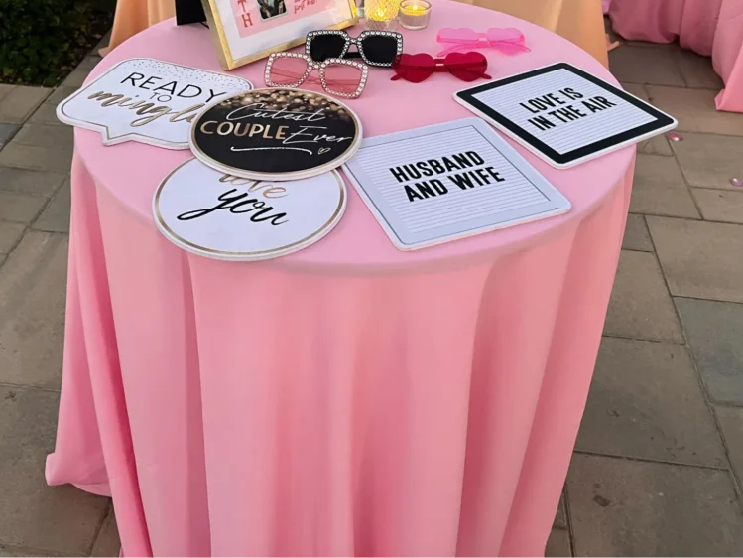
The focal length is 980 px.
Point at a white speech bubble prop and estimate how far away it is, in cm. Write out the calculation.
Pixel: (147, 100)
Opposite edges: (56, 115), (251, 86)
Span in pixels = sqrt((251 - 56)^2 + (115 - 86)^2) = 197 px
Actual span: about 26.8 cm
Depth = focal length * actual span / span in pixels = 980 * 26.8 / 197 = 133.3 cm
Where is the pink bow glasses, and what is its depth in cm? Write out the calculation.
Pixel: (481, 41)
Opposite edges: (436, 40), (524, 41)
Span in pixels = sqrt((524 - 436)^2 + (41 - 40)^2) = 88 px
Actual span: about 13.6 cm
Depth = focal length * actual span / span in pixels = 980 * 13.6 / 88 = 151.5 cm
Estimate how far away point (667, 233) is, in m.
2.296
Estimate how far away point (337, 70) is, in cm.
138.6
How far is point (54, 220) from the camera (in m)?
2.270
